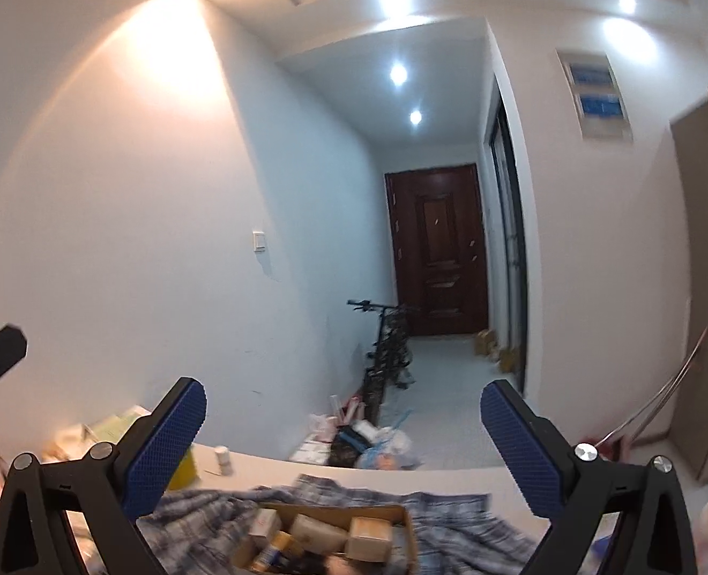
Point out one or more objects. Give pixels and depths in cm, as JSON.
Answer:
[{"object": "bicycle", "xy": [390, 351], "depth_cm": 247.3}, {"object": "plaid cloth", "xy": [455, 550], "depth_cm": 33.8}]

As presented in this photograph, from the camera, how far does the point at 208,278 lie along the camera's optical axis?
115.6 centimetres

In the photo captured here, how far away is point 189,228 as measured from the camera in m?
1.064

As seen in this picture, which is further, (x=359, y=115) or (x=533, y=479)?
(x=359, y=115)

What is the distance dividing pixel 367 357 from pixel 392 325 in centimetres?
54.4

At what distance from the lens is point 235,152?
4.289 feet

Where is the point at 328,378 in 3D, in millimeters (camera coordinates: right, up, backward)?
(-167, -597, -2116)

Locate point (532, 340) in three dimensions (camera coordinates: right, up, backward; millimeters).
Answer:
(950, -281, -1555)

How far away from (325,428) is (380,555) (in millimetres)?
1558

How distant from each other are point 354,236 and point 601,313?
2.049 m

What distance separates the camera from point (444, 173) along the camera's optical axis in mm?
3957

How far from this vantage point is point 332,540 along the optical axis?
0.351 metres

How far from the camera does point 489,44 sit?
4.575 ft

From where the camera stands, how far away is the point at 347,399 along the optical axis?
2.402 metres

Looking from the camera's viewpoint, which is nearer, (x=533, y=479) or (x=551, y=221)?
(x=533, y=479)

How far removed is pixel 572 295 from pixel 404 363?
1.724 m

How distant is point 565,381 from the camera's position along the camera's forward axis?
1.325m

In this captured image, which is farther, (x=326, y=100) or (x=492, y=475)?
(x=326, y=100)
